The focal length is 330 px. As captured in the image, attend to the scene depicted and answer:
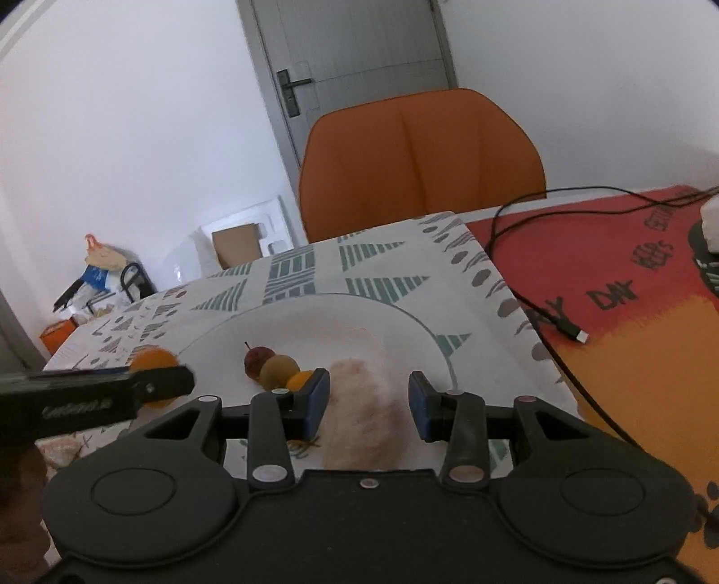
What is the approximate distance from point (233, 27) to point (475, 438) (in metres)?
1.759

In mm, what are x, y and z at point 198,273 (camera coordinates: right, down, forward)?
(-825, -117, 1468)

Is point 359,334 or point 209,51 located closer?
point 359,334

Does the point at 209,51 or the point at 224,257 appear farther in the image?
the point at 224,257

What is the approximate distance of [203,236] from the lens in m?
1.569

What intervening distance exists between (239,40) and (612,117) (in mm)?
1512

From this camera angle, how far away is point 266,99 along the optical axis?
129.2cm

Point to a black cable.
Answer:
[557,324]

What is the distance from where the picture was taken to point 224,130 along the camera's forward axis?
1354 mm

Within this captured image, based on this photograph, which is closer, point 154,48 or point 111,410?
point 111,410

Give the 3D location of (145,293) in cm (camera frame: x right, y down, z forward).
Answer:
(-130.3, -2.3, 164.2)

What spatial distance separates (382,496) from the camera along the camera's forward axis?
2.02 inches

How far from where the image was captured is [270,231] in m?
1.620

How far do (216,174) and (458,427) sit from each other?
1.717 m

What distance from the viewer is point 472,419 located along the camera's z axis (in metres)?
0.079

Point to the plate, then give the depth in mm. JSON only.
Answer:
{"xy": [342, 319], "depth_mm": 231}

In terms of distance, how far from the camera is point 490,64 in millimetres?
985

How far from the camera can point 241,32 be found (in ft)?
3.617

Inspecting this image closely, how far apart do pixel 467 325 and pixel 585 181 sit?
2.662 ft
